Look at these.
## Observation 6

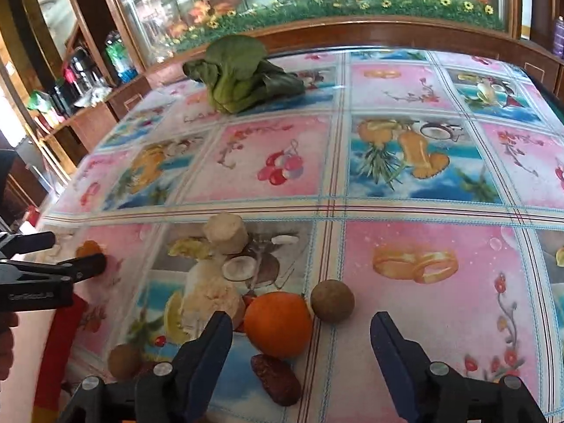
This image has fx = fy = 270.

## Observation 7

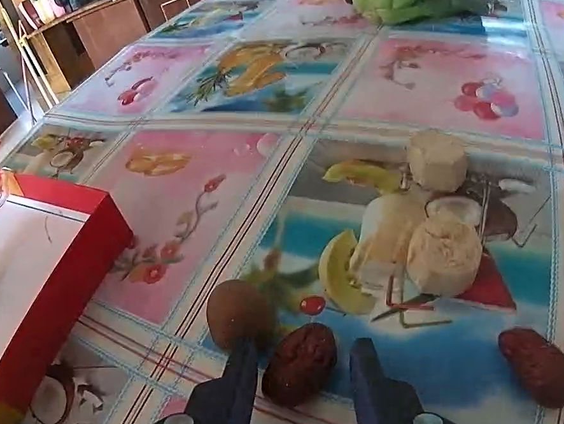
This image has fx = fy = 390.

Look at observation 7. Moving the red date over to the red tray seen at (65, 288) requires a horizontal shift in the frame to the left.
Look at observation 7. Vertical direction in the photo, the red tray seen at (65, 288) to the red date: down.
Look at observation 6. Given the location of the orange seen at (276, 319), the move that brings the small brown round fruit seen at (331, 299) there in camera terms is 26 millimeters to the left, 6 millimeters down and 12 millimeters back.
